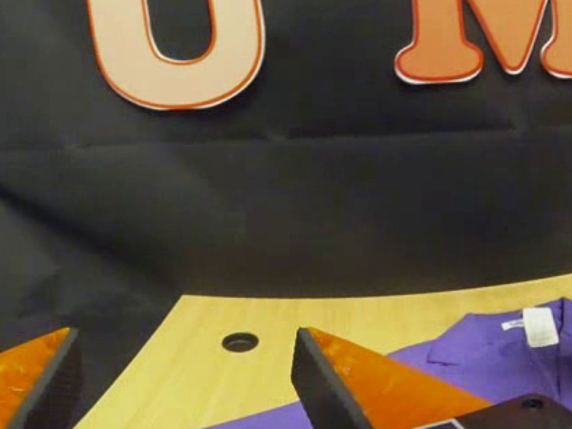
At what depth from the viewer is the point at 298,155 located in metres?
0.675

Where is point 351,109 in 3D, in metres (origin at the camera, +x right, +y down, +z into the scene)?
(0.101, -0.169, 0.622)

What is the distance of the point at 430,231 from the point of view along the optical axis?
2.344 ft

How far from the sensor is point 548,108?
0.571 meters

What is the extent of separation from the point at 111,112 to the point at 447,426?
0.736 meters

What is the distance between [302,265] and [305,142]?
258 mm

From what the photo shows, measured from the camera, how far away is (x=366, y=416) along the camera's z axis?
0.104 m

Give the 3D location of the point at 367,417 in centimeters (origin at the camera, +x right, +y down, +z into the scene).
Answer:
(2.5, 6.1, 10.4)

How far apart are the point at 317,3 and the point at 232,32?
0.446 feet

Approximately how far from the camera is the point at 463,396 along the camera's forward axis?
0.356ft

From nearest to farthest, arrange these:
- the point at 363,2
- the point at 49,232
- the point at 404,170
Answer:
1. the point at 363,2
2. the point at 404,170
3. the point at 49,232

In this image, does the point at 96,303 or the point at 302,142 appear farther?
the point at 96,303

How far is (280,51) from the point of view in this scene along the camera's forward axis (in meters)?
0.592

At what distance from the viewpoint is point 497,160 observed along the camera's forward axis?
2.060ft

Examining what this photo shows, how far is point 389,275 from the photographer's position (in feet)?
2.549

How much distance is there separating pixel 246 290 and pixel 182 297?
0.429ft

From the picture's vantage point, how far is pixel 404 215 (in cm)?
70.4

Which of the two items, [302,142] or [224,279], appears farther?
[224,279]

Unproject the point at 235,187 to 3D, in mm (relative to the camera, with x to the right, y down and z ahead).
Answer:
(-84, -50, 722)

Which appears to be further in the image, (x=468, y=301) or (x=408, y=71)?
(x=468, y=301)

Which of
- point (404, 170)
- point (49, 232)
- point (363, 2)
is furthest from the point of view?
point (49, 232)

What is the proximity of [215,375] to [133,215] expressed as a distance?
14.45 inches

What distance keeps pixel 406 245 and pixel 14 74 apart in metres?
0.800
